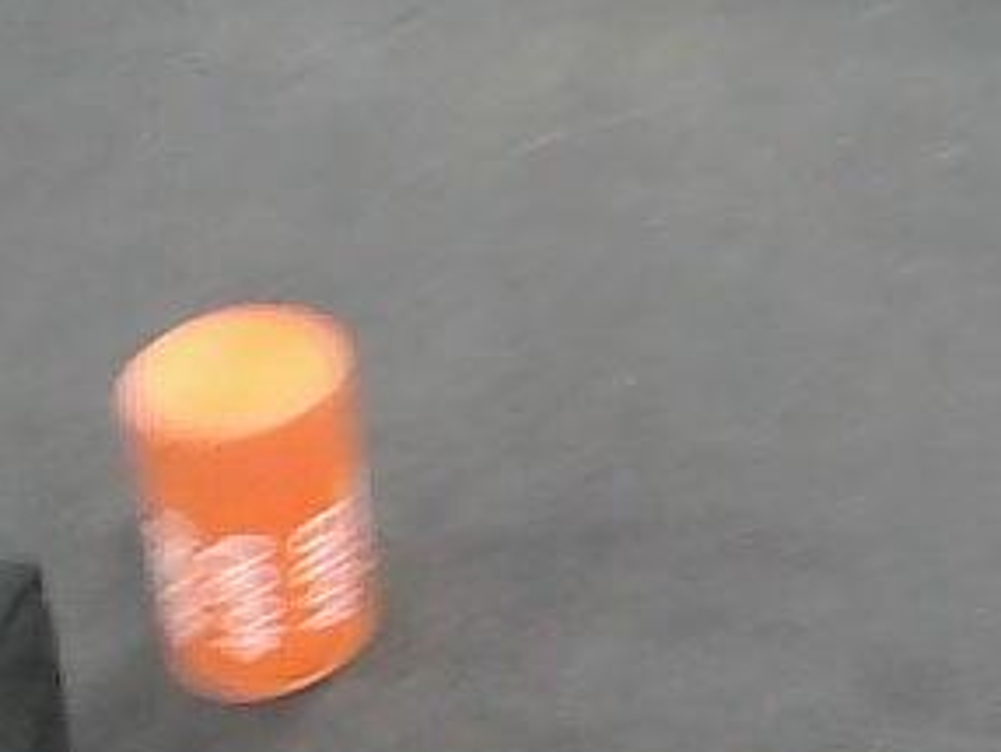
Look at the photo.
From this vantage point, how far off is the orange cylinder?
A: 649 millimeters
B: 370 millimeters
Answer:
B
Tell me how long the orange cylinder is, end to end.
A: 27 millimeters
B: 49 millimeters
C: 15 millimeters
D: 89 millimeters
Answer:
D
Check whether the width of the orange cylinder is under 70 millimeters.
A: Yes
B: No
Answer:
A
